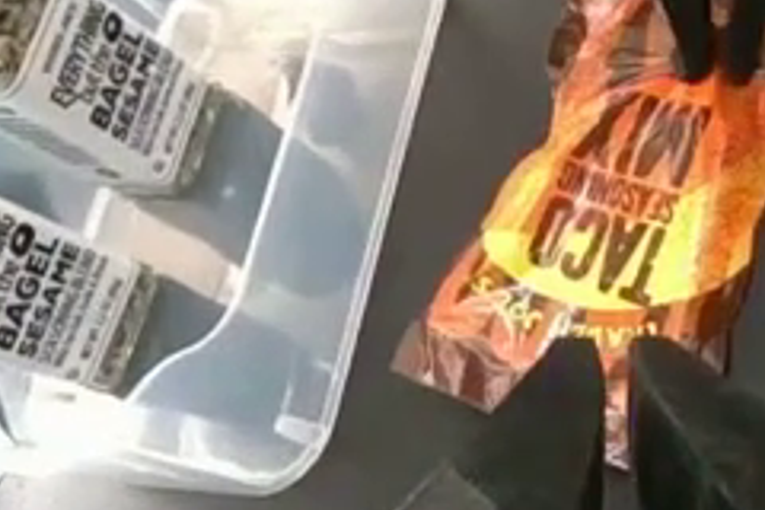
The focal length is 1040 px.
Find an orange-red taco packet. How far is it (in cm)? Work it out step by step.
Position in the image: (607, 262)
Edge pixels: (521, 162), (747, 267)
Size in pixels = sqrt((747 - 521)**2 + (267 - 162)**2) = 249 px
Physical size ~ 6.6 cm
Distance = focal length * physical size / size in pixels = 1040 * 6.6 / 249 = 27.6 cm
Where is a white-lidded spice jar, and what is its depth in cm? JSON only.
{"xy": [11, 43], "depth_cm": 28.0}
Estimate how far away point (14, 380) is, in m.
0.338
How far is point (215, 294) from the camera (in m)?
0.322
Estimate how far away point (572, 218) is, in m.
0.265
